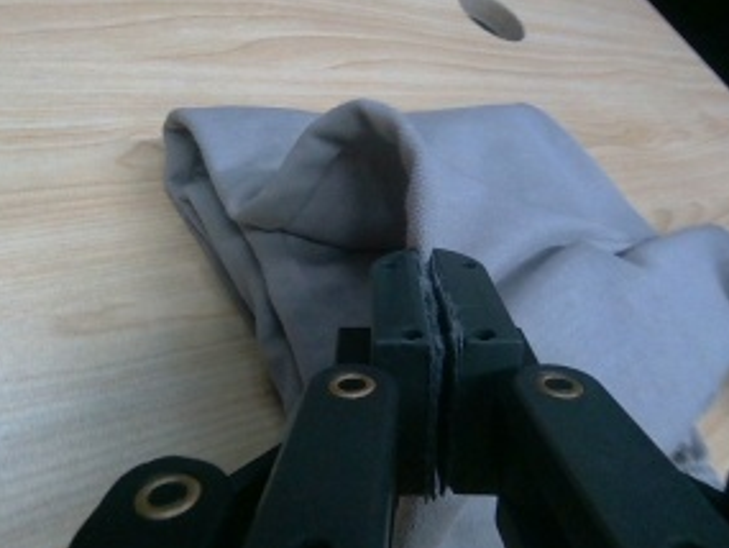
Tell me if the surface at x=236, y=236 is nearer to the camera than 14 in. yes
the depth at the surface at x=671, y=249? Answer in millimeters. It's 195 mm away.
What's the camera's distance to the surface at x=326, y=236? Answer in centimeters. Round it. Approximately 17 cm.
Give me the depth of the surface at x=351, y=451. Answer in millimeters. Its depth is about 61 mm.
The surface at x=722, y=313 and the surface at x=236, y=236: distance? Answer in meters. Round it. About 0.17 m, straight-line.
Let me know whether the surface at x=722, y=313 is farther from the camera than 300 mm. no
